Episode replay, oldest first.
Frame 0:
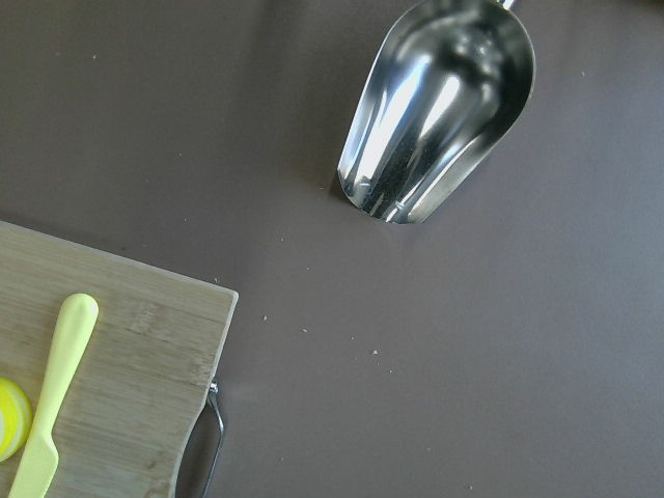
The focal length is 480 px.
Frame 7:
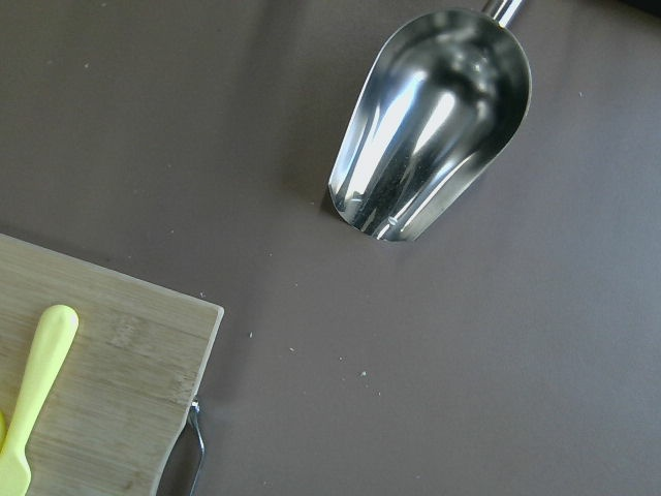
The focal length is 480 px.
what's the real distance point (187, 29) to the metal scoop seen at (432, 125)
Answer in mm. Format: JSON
{"answer_mm": 176}
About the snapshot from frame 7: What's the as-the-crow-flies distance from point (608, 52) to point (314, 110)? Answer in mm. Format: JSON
{"answer_mm": 212}
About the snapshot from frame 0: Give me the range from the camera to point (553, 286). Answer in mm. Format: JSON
{"answer_mm": 345}
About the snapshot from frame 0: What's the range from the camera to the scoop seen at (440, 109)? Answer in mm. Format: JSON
{"answer_mm": 312}
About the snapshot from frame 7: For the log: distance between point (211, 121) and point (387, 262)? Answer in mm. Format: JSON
{"answer_mm": 153}
